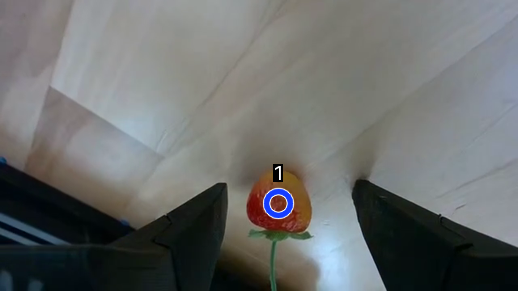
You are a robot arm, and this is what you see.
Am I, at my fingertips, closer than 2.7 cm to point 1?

yes

